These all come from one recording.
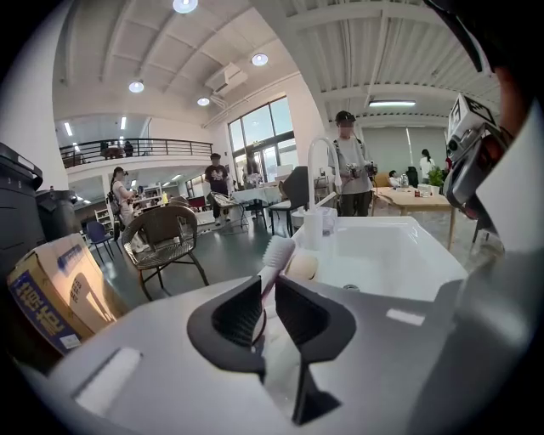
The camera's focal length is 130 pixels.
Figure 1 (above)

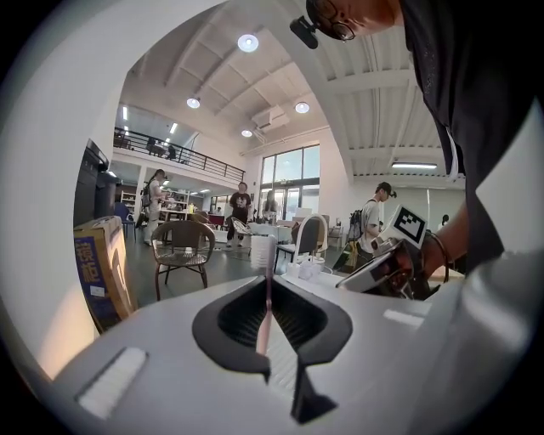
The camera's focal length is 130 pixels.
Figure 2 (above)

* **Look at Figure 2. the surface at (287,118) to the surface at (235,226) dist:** 5.6 m
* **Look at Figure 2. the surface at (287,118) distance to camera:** 5.0 m
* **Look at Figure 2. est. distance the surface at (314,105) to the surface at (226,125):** 4.5 m
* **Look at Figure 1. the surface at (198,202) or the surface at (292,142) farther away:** the surface at (292,142)
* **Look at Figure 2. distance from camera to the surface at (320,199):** 5.0 m
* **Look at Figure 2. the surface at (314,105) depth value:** 4.3 m
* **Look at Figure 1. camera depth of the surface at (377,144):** 3.3 m
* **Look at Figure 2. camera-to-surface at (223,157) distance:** 6.5 m
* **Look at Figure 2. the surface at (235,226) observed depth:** 2.3 m
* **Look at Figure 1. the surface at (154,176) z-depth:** 4.3 m
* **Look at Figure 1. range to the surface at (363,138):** 3.4 m
